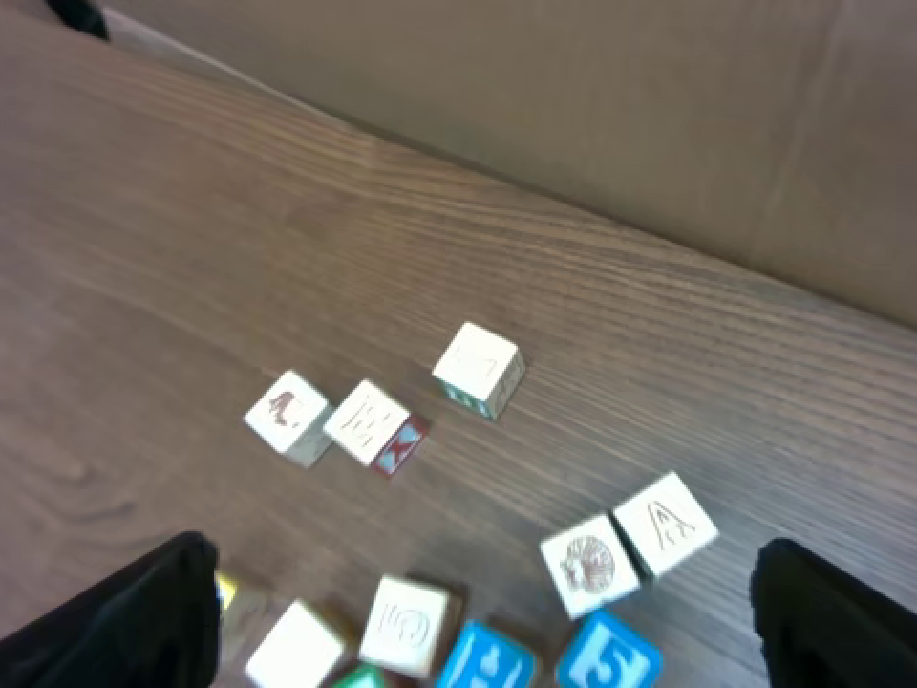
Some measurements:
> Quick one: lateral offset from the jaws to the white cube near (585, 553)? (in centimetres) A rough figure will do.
Best guess: 3 cm right.
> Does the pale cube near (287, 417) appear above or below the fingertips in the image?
In the image, the pale cube near (287, 417) is above the fingertips.
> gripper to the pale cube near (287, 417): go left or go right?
Left, as far as I can tell.
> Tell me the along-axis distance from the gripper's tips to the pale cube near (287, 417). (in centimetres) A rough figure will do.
Around 18 cm to go.
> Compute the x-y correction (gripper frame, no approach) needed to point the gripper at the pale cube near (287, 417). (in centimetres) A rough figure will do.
Move 10 cm left and 8 cm down.
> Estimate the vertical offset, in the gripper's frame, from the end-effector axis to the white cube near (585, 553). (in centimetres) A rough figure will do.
Move 10 cm down.
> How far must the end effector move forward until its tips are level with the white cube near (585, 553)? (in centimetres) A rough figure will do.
About 11 cm, forward only.
